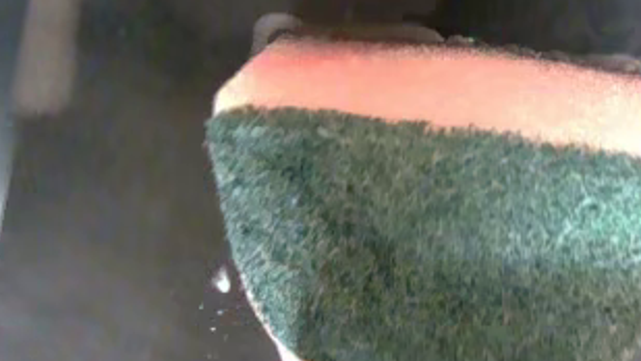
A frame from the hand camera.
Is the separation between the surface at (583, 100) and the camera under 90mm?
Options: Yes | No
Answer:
Yes
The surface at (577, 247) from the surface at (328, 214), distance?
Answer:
27mm.
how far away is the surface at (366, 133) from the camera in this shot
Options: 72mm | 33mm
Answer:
72mm
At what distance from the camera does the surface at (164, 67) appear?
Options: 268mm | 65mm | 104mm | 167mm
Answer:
104mm
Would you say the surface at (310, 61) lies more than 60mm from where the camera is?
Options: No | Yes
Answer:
Yes
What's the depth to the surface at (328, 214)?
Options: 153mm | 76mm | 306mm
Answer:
76mm
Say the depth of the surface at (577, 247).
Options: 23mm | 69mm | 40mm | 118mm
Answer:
69mm
